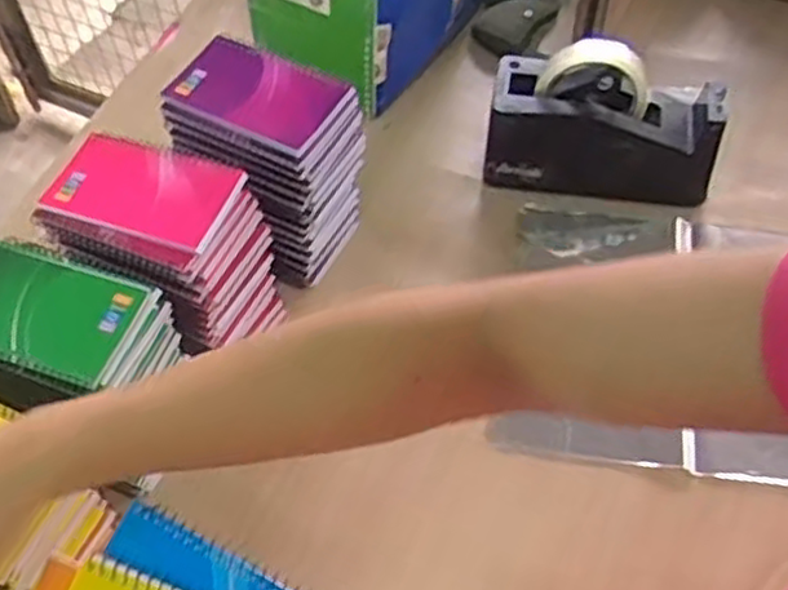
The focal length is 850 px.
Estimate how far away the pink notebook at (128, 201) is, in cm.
61.5
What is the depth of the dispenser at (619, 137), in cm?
74.8
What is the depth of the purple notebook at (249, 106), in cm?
65.2
